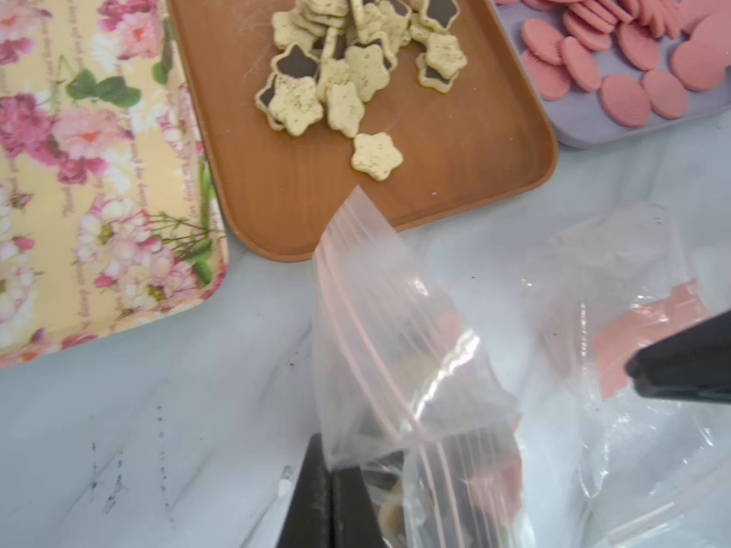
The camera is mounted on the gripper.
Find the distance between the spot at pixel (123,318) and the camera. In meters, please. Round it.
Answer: 0.16 m
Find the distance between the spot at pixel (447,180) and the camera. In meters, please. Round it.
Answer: 0.23 m
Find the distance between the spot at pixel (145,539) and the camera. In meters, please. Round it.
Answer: 0.15 m
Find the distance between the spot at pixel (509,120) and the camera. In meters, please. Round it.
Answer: 0.26 m
